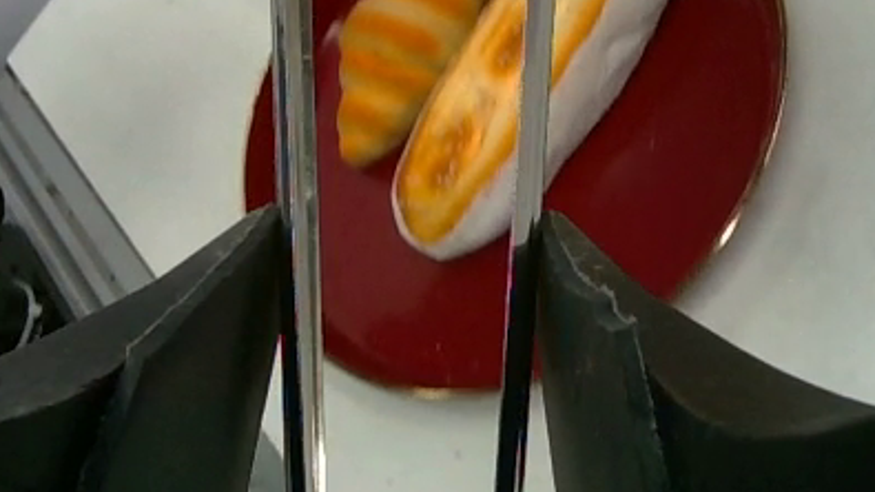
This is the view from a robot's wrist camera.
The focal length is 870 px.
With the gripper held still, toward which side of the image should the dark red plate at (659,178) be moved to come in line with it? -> left
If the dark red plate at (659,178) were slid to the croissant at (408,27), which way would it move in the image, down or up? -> up
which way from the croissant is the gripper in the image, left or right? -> right
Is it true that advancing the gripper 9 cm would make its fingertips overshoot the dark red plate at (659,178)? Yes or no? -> no
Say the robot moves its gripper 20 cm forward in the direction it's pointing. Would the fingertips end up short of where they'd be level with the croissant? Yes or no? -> yes
